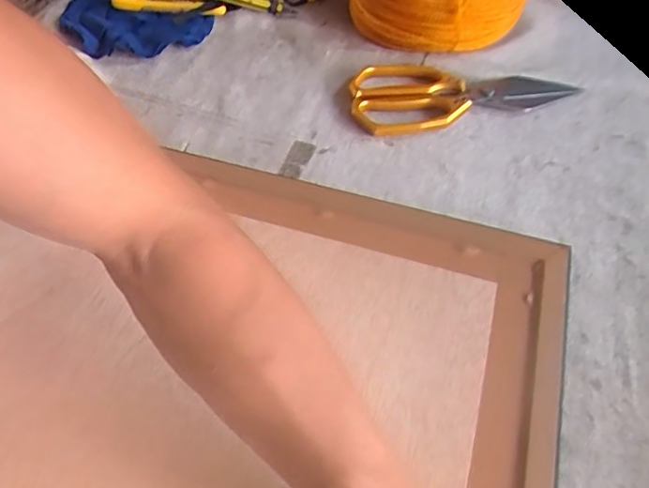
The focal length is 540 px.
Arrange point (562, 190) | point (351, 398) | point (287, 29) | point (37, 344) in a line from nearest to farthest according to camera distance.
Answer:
1. point (351, 398)
2. point (37, 344)
3. point (562, 190)
4. point (287, 29)

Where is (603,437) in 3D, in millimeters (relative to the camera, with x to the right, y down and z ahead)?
(182, 126, 350)

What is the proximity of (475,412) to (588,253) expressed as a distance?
0.575 feet

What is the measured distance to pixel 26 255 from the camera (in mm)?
417

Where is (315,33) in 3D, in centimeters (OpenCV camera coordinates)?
(-1.0, -23.6, 60.3)

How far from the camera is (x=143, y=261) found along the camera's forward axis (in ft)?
0.83

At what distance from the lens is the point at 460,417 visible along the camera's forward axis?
343 millimetres

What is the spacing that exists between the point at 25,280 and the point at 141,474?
0.18 metres

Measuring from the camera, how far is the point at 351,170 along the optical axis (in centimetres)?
48.3

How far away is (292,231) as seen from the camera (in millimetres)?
425

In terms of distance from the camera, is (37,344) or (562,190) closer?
(37,344)

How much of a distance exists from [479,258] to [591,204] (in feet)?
0.42

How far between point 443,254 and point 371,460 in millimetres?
196

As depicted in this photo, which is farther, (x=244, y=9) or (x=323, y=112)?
(x=244, y=9)

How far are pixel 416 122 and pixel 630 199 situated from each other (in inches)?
7.79

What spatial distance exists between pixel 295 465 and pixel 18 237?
0.31 meters

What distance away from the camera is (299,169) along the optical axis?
486 millimetres

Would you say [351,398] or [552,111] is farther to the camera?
[552,111]

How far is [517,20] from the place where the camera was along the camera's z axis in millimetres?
587

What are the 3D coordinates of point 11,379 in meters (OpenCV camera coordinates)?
(-0.209, 0.091, 0.359)

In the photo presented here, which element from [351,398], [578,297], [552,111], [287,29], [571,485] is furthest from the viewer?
[287,29]

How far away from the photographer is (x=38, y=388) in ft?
1.17

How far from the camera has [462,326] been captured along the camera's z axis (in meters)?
0.38
